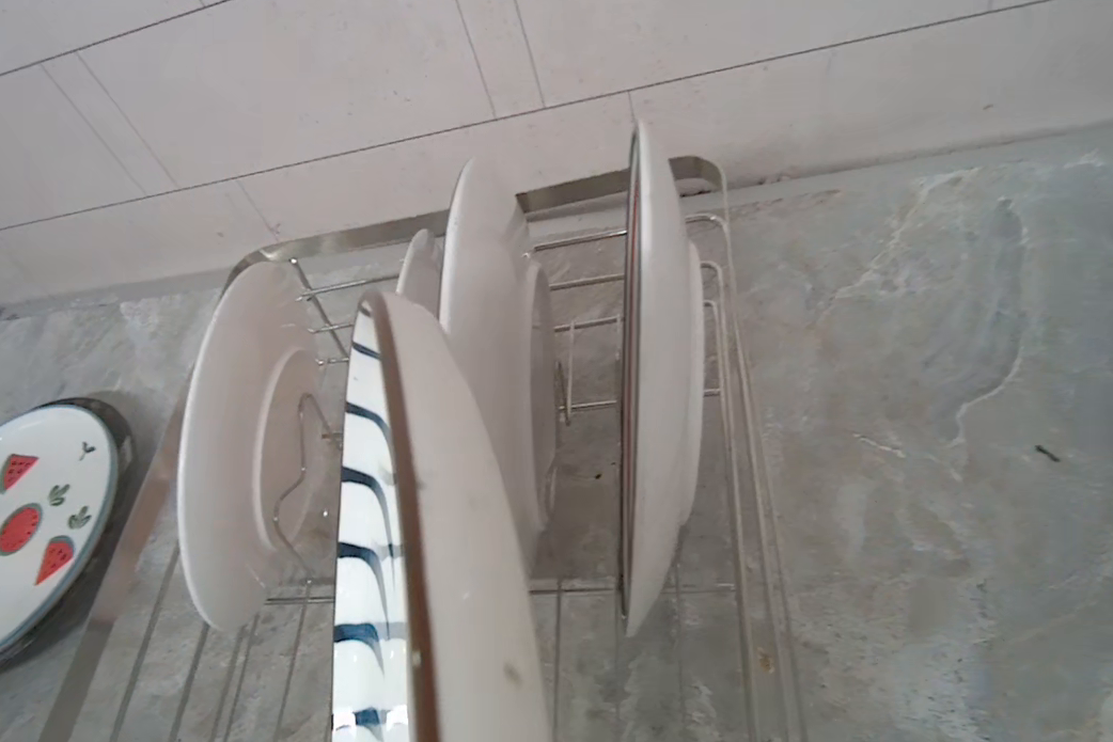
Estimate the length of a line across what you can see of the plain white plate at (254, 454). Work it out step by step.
Real span ≈ 16.7 cm
Edge pixels: (223, 630), (286, 268)
Apparent span = √((286 - 223)² + (630 - 268)²) = 367 px
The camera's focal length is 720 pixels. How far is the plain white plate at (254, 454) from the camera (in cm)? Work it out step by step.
Distance from the camera = focal length × real span / apparent span = 720 × 16.7 / 367 = 32.8 cm
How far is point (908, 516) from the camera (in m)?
0.357
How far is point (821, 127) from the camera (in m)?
0.496
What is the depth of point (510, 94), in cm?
51.5
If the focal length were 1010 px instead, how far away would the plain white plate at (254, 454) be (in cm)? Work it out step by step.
Distance from the camera = focal length × real span / apparent span = 1010 × 16.7 / 367 = 46.0 cm
